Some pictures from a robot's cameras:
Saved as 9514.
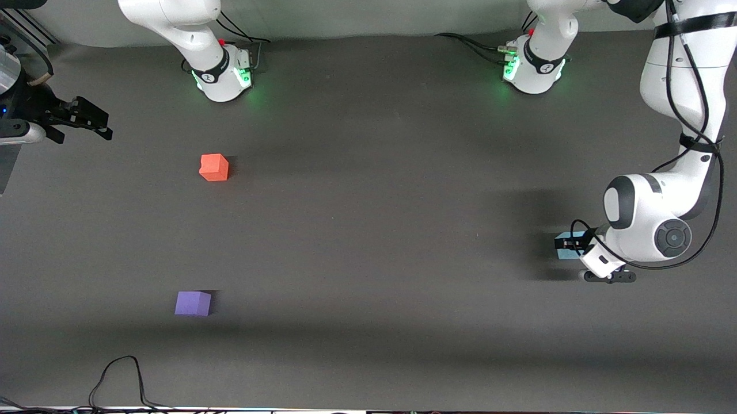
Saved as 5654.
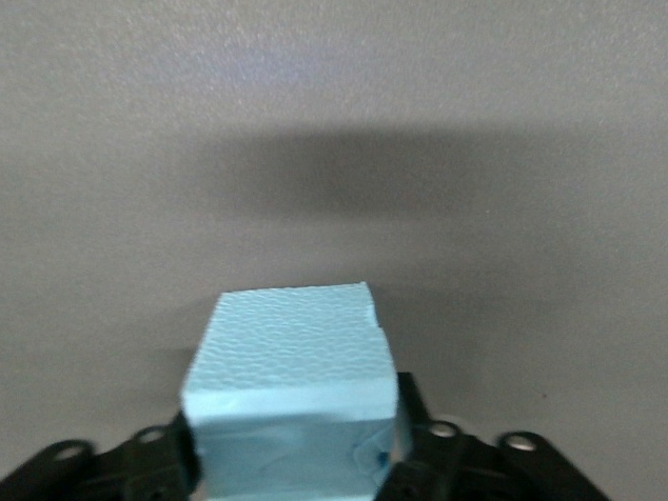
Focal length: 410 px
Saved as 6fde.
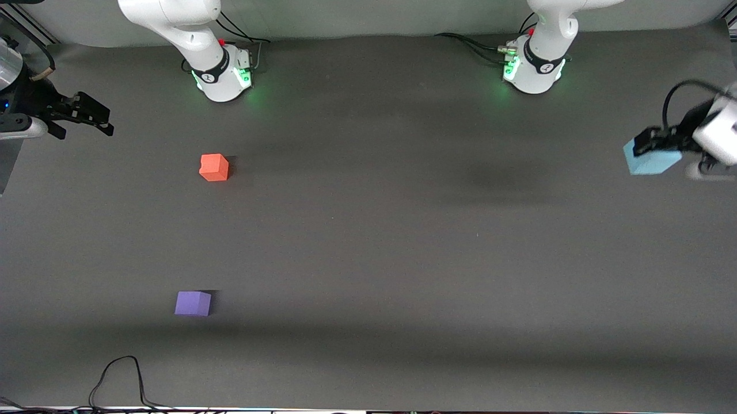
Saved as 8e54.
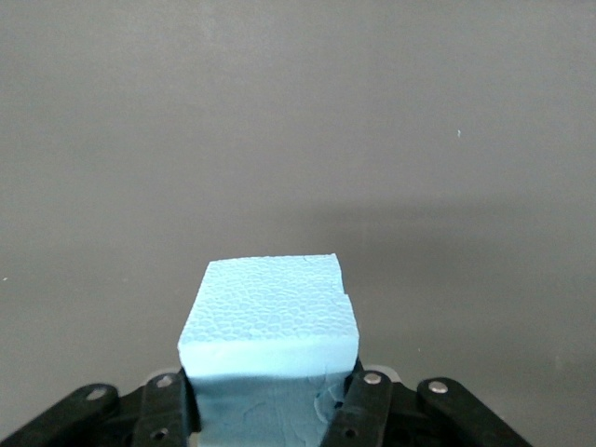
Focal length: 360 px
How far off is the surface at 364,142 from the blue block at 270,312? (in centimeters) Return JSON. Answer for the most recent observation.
{"answer_cm": 42.5}
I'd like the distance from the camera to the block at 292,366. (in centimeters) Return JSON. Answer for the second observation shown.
{"answer_cm": 10.9}
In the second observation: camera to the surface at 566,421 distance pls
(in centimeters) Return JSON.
{"answer_cm": 18.7}
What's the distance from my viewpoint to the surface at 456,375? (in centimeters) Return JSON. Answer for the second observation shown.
{"answer_cm": 17.6}
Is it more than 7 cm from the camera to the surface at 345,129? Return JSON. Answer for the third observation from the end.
{"answer": true}
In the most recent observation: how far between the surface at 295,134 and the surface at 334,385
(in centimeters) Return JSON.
{"answer_cm": 42.6}
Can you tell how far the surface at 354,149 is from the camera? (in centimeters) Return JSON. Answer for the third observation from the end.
{"answer_cm": 14.2}
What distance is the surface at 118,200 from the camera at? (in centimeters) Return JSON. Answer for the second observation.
{"answer_cm": 14.5}
